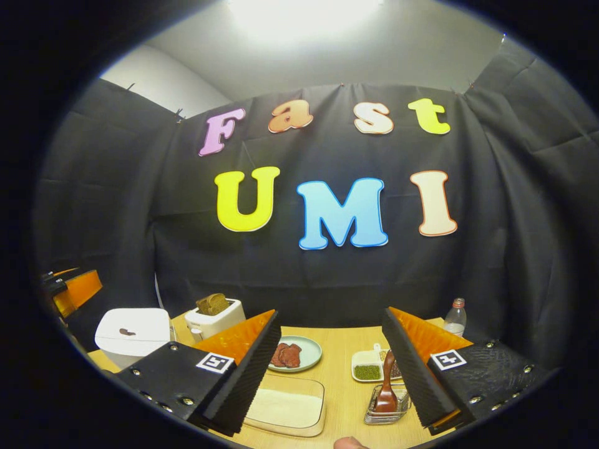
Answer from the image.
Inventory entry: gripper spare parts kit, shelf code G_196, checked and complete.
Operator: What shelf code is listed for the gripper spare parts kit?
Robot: The shelf code listed for the gripper spare parts kit is G_196.
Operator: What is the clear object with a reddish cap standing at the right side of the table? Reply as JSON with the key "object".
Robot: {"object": "bottle"}
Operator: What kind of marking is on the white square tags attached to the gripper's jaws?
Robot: Each tag has a black-and-white blocky square marker pattern, like a fiducial code.
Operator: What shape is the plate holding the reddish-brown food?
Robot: The plate is round.
Operator: Need depth of the surface at column 213, row 128 from the camera.
Robot: ~97.2 cm
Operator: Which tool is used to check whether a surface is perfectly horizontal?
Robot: A spirit level
